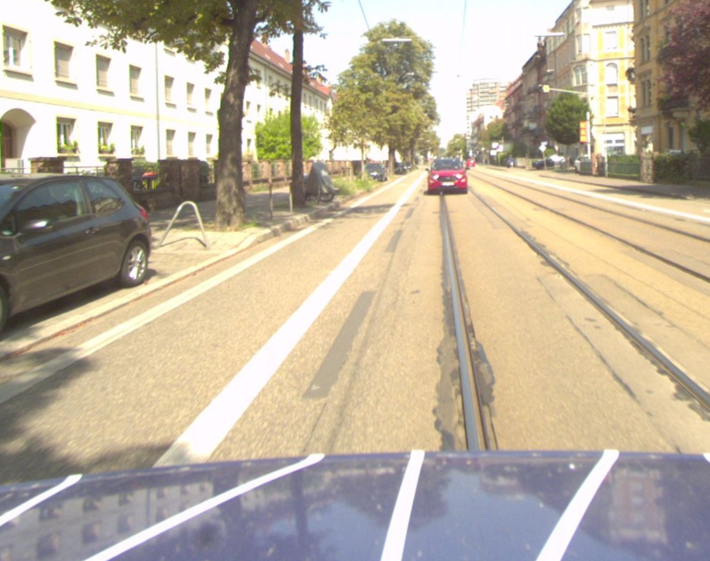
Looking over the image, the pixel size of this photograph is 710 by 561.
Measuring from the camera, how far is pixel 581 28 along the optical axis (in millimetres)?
59928

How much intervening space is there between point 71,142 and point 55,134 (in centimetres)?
126

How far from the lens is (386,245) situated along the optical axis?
37.1 ft

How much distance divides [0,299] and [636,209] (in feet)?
45.7

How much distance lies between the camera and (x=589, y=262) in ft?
25.8

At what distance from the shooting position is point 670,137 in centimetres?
3921

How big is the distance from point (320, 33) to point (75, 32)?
1433 centimetres

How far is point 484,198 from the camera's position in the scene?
19290 mm

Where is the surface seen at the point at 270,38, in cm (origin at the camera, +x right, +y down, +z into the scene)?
(-227, -654, 1493)

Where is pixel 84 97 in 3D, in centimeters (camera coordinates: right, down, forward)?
(-1125, -779, 2450)

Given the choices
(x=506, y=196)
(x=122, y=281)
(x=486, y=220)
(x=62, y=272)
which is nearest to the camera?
(x=62, y=272)

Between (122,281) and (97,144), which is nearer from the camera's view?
(122,281)

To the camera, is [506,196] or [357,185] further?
[357,185]

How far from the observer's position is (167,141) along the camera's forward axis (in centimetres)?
3180

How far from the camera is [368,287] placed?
25.6 feet

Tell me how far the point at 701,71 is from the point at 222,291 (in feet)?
61.5

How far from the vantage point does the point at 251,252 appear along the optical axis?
1157cm

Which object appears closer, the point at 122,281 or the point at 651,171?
the point at 122,281

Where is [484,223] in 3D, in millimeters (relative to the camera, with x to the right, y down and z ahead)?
(2967, -1271, 12598)

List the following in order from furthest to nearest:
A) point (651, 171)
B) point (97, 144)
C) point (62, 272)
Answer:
point (651, 171), point (97, 144), point (62, 272)

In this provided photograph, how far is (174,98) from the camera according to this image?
107 feet

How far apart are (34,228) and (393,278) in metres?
4.31

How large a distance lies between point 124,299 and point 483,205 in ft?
38.9
